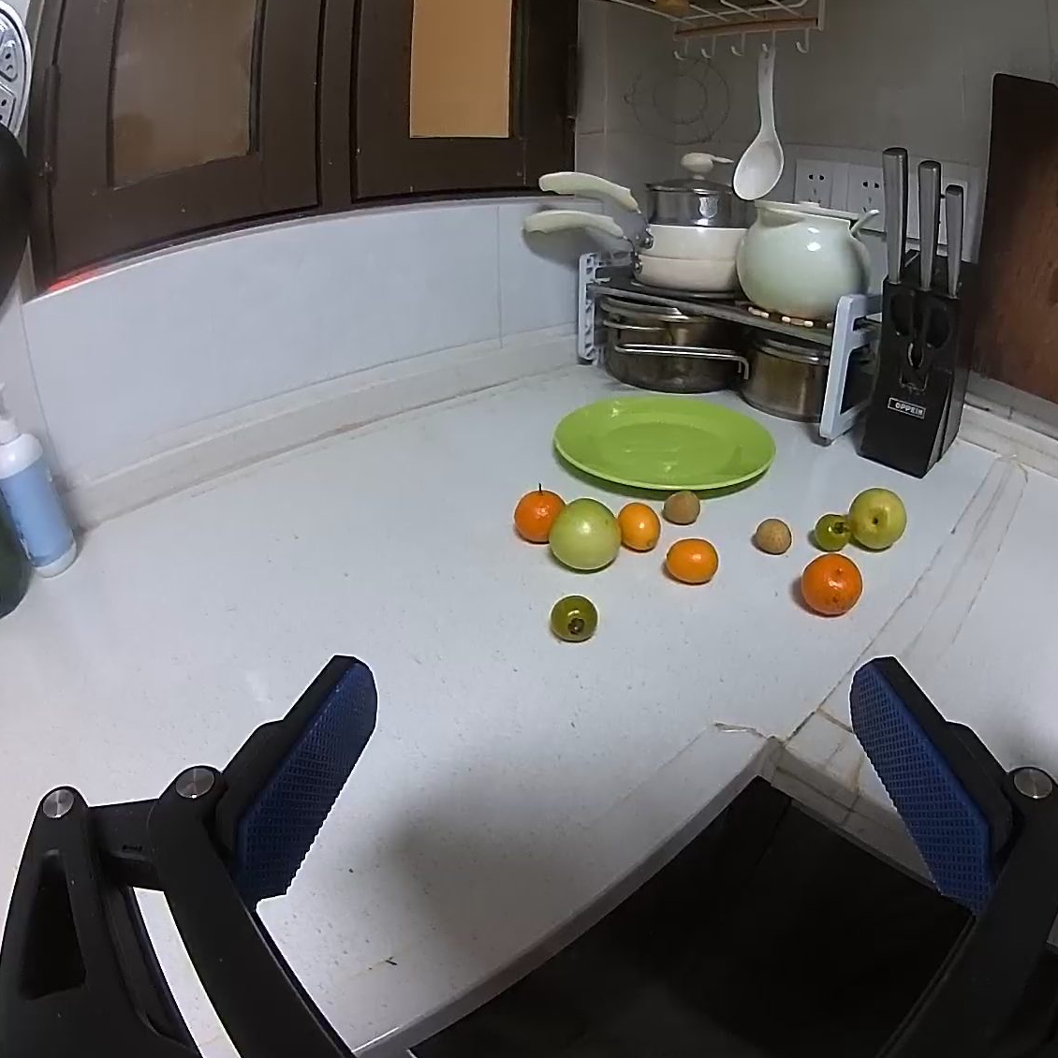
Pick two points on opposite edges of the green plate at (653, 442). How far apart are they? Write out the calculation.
Actual span ≈ 22.2 cm
Edges: (554, 443), (773, 443)
Span in pixels = 773 - 554 = 219 px
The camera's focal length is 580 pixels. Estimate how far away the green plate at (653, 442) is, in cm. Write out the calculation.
Distance = focal length · actual span / span in pixels = 580 · 22.2 / 219 = 58.8 cm
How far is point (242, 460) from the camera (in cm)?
54.1
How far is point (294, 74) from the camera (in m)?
0.459
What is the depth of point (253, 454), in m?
0.548
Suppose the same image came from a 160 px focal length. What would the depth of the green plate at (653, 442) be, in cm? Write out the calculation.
Distance = focal length · actual span / span in pixels = 160 · 22.2 / 219 = 16.2 cm
